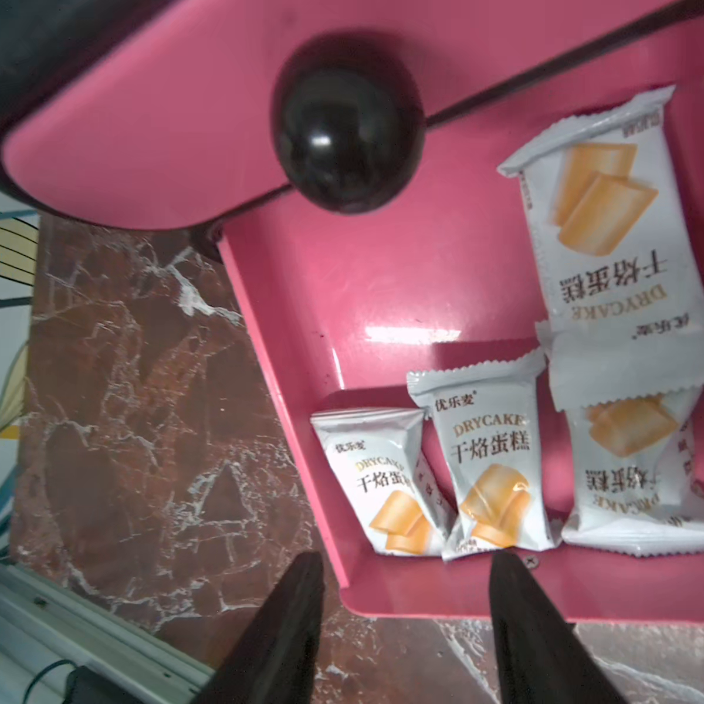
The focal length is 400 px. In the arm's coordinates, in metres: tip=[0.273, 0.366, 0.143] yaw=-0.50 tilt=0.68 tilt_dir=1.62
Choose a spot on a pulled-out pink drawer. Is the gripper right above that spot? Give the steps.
Pulled-out pink drawer: pixel (368, 292)
Going straight down, the gripper lands at: (471, 502)
Error right in the picture ~ -0.044 m
Error up in the picture ~ 0.081 m
Picture right, in the arm's axes = (cos(yaw), sin(yaw)) = (cos(-0.50), sin(-0.50)) = (0.878, -0.479)
Picture up, in the arm's axes = (-sin(yaw), cos(yaw)) = (0.479, 0.878)
Move = error right * picture right + error up * picture up = -0.044 * (0.878, -0.479) + 0.081 * (0.479, 0.878) = (0.000, 0.092) m
New position = tip + move = (0.273, 0.366) + (0.000, 0.092) = (0.273, 0.458) m
Length of the move = sqrt(0.000**2 + 0.092**2) = 0.092 m
Lined up (within 0.02 m)? 0.092 >= 0.02, so no
